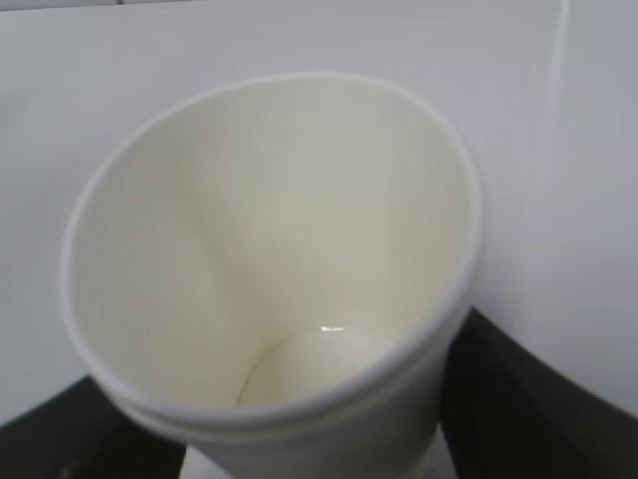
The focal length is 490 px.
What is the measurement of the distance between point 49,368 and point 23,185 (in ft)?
0.438

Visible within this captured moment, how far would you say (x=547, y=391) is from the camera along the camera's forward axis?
0.244 feet

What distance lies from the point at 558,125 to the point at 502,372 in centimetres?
16.7

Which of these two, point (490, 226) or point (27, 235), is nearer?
point (490, 226)

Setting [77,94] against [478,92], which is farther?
[77,94]

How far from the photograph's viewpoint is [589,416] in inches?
2.70

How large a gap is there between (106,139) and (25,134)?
6.6cm

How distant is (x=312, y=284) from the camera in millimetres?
142

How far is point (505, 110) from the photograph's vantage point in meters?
0.230

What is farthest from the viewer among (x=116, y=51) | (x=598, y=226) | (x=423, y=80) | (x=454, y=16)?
(x=116, y=51)

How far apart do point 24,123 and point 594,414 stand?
1.157 feet

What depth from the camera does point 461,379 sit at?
94 millimetres

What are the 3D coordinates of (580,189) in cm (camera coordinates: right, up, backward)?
(9.7, 1.2, -18.4)

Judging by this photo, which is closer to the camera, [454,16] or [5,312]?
[5,312]

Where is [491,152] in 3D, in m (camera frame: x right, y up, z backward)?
(0.073, 0.030, -0.210)

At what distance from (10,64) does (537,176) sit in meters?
0.421

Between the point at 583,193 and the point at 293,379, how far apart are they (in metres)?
0.125

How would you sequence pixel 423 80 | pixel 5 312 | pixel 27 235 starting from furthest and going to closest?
pixel 423 80
pixel 27 235
pixel 5 312

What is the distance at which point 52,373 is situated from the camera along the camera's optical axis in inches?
6.63

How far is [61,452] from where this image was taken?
64 millimetres

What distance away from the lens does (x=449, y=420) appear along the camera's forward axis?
101mm

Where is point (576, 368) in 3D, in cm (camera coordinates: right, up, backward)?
(7.0, -4.0, -13.5)

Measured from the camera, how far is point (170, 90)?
316 millimetres
